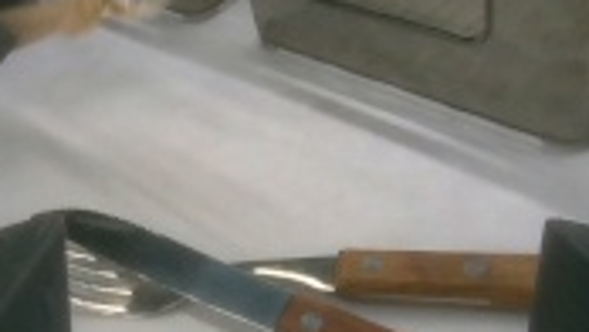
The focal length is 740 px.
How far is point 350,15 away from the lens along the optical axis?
0.897 ft

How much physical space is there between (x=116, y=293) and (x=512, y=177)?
0.130 metres

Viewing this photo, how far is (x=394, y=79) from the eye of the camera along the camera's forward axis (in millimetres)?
279

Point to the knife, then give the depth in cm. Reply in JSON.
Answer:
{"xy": [330, 330], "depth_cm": 19.1}

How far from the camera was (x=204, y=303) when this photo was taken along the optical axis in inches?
8.27

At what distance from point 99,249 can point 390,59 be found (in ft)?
0.406

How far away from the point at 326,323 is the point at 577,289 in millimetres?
107

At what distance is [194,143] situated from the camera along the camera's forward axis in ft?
0.918

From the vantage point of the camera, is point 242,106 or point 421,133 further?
point 242,106

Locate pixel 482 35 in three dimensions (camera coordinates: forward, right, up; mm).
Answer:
(235, 57, 40)

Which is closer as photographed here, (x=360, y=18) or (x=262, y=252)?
(x=262, y=252)

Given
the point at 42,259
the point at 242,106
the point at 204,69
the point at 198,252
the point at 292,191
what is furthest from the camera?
the point at 204,69

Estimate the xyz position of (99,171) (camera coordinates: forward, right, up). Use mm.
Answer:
(278, -75, -2)

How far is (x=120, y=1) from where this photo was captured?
256mm

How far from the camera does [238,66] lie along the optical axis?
0.316m

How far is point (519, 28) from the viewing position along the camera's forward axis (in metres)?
0.227

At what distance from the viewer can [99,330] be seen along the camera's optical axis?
21.8 cm
